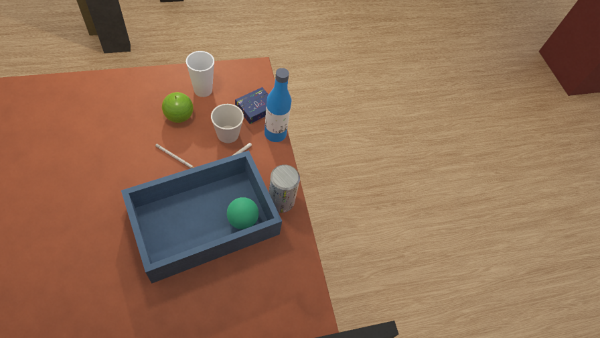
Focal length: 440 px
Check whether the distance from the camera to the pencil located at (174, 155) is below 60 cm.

no

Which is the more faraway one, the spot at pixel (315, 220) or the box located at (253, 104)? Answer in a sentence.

The spot at pixel (315, 220) is more distant.

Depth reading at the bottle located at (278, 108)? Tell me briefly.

Approximately 106.1 cm.

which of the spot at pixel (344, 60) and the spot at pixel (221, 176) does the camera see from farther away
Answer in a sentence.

The more distant is the spot at pixel (344, 60).

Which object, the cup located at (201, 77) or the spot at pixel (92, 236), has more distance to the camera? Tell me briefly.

The cup located at (201, 77), by depth.

